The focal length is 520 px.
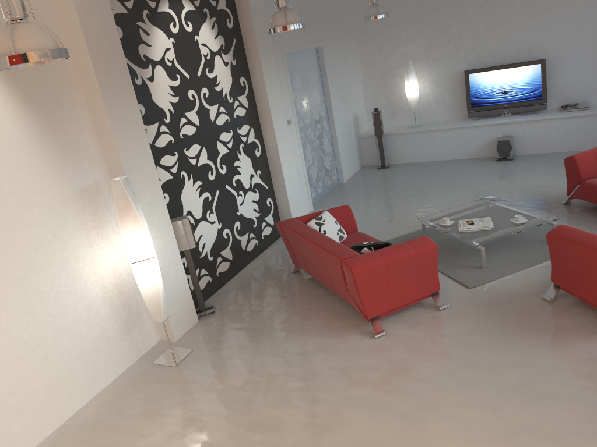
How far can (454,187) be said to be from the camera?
8246 millimetres

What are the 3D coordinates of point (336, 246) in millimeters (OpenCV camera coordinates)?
(357, 215, 4830)

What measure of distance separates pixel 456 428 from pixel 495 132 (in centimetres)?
709

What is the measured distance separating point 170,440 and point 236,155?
3.68 m

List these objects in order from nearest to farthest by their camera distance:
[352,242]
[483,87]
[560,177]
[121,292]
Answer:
[121,292], [352,242], [560,177], [483,87]

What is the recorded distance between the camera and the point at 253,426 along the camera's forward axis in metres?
3.79

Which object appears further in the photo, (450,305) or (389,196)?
(389,196)

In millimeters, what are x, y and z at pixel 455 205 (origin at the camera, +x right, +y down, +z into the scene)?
(2257, -255, 7426)

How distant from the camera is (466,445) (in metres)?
3.26

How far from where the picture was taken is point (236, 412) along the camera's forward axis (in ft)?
13.1

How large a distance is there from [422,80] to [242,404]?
26.0 feet

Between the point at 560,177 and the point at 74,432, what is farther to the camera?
the point at 560,177

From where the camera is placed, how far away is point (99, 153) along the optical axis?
463cm

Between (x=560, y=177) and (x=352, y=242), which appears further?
(x=560, y=177)

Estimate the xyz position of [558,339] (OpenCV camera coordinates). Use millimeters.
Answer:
(2064, 919, 4108)

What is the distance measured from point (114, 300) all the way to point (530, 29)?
8.24 meters

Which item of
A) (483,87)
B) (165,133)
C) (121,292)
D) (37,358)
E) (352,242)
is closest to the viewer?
(37,358)

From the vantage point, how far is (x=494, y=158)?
30.9 ft

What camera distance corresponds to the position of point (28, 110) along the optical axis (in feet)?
13.2

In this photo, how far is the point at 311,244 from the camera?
5084 mm

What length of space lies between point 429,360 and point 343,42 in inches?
285

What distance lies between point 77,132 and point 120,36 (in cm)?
110

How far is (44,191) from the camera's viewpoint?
13.6ft
